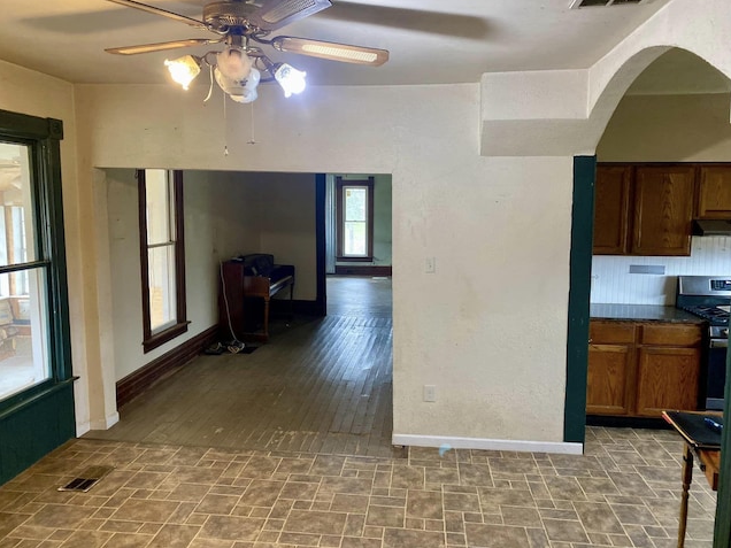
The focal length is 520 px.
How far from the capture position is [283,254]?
7.91 m

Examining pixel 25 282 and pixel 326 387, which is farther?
pixel 326 387

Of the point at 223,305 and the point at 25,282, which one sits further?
the point at 223,305

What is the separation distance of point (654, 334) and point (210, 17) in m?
3.50

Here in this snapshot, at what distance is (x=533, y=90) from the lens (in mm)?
3042

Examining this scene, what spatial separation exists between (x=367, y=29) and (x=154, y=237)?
3371 mm

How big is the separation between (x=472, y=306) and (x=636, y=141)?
187cm

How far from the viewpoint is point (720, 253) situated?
13.6 feet

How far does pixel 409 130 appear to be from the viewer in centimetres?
339

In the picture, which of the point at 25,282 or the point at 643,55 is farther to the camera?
the point at 25,282

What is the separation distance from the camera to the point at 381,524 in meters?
2.71

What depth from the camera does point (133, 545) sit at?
8.30ft

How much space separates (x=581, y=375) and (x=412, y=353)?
1138 millimetres

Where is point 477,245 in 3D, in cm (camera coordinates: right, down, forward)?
(75, -19, 344)

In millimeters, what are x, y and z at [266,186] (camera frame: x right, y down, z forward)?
(-1495, -1313, 7759)

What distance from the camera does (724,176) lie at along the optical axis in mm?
3845

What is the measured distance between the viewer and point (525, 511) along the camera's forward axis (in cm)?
283

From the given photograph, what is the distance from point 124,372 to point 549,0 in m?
4.05

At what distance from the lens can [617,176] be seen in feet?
12.9

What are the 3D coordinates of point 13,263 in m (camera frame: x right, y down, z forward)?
(-2.18, -0.06, 3.19)

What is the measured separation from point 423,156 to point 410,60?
75 centimetres

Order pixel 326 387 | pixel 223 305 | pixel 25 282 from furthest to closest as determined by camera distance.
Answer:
pixel 223 305 → pixel 326 387 → pixel 25 282

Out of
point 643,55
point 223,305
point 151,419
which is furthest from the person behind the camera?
point 223,305
